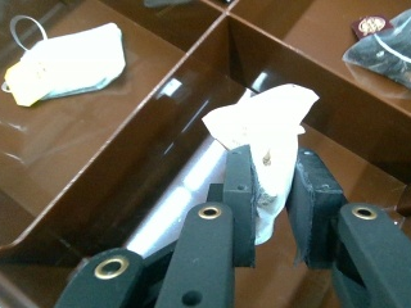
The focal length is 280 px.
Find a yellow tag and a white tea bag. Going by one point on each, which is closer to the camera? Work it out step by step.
Yellow tag: at (30, 84), depth ≈ 15.5 cm
White tea bag: at (262, 121), depth ≈ 9.5 cm
Compare the depths: 9.5 < 15.5
Closer: white tea bag
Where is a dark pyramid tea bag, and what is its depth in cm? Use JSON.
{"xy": [402, 54], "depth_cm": 15.5}
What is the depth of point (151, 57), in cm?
16.9
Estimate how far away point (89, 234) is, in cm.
12.4
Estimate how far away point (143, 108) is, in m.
0.108
